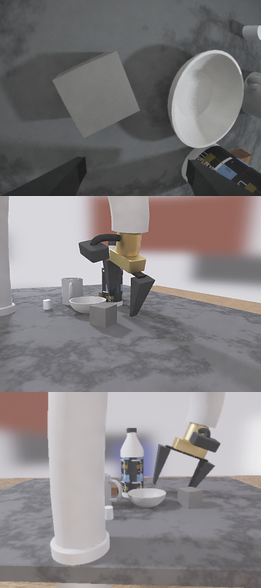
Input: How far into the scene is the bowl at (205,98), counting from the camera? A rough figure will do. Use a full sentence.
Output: In this image, the depth of the bowl at (205,98) is roughly 19 cm.
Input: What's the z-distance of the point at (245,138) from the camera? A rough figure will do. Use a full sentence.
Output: The photo places the point at (245,138) at a depth of 25 cm.
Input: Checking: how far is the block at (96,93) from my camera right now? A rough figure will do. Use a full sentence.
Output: The camera sees the block at (96,93) at a depth of 11 cm.
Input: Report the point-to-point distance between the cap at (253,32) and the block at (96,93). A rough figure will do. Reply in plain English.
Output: Straight-line distance, the cap at (253,32) to the block at (96,93): 21 cm.
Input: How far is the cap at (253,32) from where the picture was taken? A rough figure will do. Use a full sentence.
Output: From the viewpoint of this photo, the cap at (253,32) is 17 cm away.
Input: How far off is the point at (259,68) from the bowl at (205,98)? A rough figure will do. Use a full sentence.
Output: As the crow flies, the bowl at (205,98) to the point at (259,68) is 14 cm.
